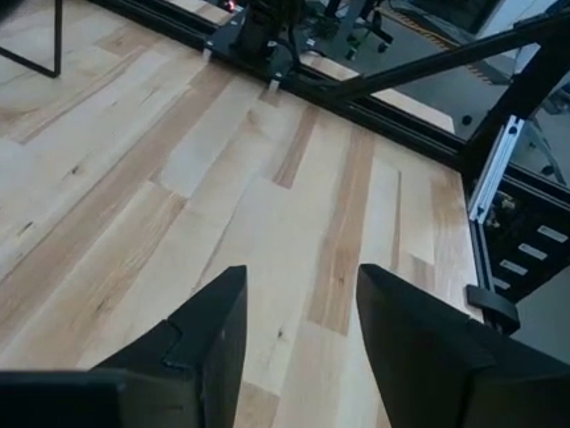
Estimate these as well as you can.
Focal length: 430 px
Taking depth into account, the point at [139, 341] and the point at [78, 290] are 0.277 m apart.
Taking depth into account, the point at [303, 186] and the point at [277, 376] are 0.237 m apart.
Taking depth into account, the point at [411, 31] and the point at [413, 203] are 3.547 m apart.
Between the point at [139, 341] and the point at [303, 186], the more distant from the lens is the point at [303, 186].
The point at [411, 31] is more remote from the camera than the point at [413, 203] by 3.072 m.
The camera depth at the point at [263, 82] is 0.640 m.
The camera's distance to the point at [78, 290] comes out to 0.308 m.
The distance from the camera to the point at [277, 376] is 0.320 m.
